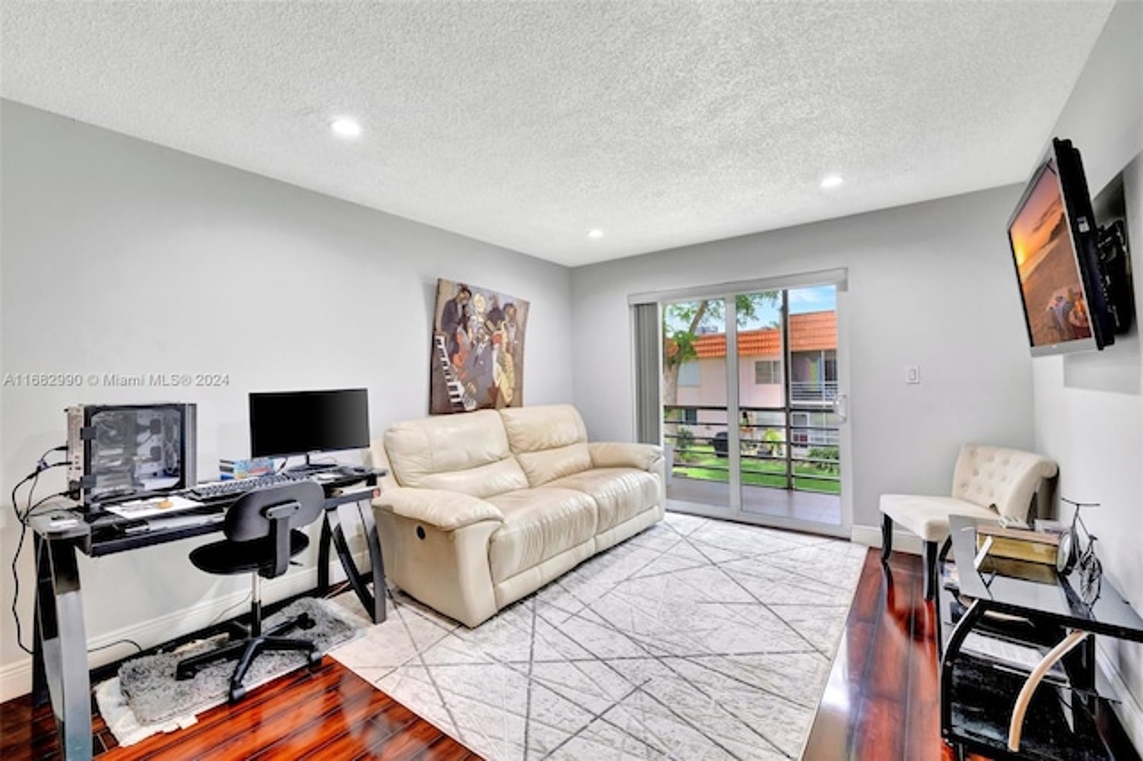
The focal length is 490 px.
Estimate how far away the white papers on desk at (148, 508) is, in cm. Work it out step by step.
Opposite edges: (111, 513), (196, 501)
Real size ~ 35.0 cm
Size in pixels = sqrt((196 - 111)**2 + (513 - 501)**2) = 86 px
Distance from the camera = focal length * real size / size in pixels = 490 * 35.0 / 86 = 199.4 cm
